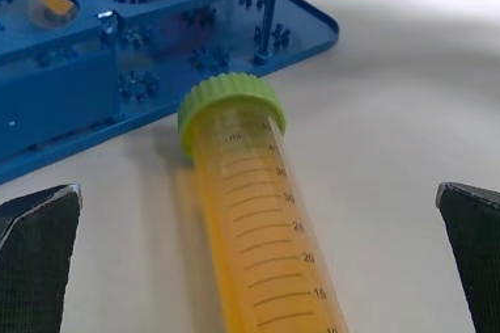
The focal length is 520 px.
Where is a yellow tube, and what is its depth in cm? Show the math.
Position in the image: (265, 279)
Endpoints: (219, 286), (323, 264)
Size in the image = √((323 − 219)² + (286 − 264)²) = 106 px
Real size ≈ 2.8 cm
Distance from the camera = focal length × real size ÷ size in the image = 520 × 2.8 ÷ 106 = 13.7 cm
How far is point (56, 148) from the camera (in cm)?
17.7
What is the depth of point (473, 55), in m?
0.243
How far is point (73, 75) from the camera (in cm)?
16.5
